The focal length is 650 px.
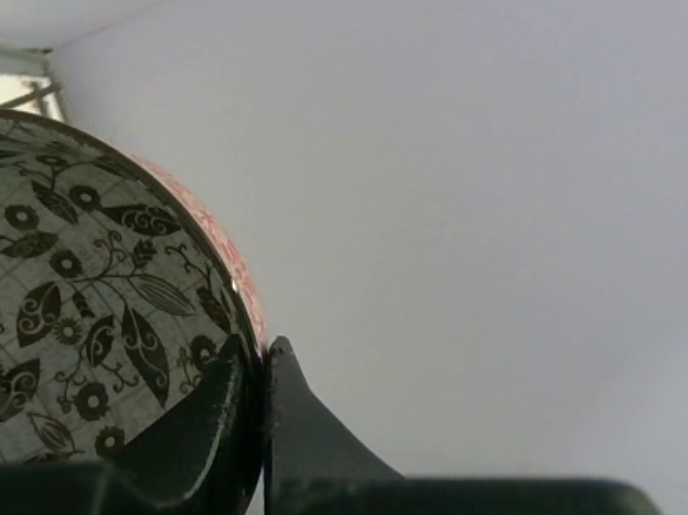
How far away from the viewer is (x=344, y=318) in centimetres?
67.7

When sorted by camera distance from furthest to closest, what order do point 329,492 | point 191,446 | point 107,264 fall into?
point 107,264
point 191,446
point 329,492

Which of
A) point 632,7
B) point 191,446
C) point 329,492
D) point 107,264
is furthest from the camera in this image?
point 632,7

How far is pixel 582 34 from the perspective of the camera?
61.0cm

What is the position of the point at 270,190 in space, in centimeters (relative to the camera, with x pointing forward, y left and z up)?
(65.3, 7.6, 6.8)

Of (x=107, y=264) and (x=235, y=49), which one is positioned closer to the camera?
(x=107, y=264)

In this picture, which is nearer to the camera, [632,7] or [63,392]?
[63,392]

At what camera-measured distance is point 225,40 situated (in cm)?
62.5

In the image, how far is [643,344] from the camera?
662mm

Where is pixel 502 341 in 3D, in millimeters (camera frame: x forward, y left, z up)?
(674, -160, -86)

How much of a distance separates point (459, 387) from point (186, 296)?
550mm

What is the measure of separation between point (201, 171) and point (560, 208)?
0.355 meters

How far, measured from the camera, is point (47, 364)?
179 mm

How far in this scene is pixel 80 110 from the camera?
2.114 ft

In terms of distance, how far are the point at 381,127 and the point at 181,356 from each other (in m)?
0.490

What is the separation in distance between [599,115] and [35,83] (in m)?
0.517

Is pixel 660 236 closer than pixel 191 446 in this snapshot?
No

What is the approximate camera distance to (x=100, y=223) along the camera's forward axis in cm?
17.3

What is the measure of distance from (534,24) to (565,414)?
1.269 feet

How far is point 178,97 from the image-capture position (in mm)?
638

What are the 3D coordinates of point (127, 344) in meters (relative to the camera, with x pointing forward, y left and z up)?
(0.181, 0.062, -0.025)

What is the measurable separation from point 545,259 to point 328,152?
9.40 inches

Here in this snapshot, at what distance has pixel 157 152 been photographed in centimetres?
65.0
